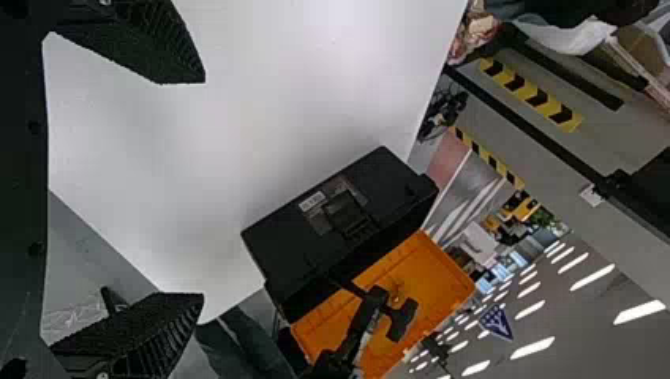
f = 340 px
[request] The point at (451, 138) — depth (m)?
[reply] 3.357 m
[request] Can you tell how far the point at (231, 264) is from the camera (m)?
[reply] 0.658 m
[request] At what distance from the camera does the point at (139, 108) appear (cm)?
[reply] 32.2 cm
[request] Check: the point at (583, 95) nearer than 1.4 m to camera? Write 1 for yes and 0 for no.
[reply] 0
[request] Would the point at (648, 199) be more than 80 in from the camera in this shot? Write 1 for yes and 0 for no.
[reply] 0
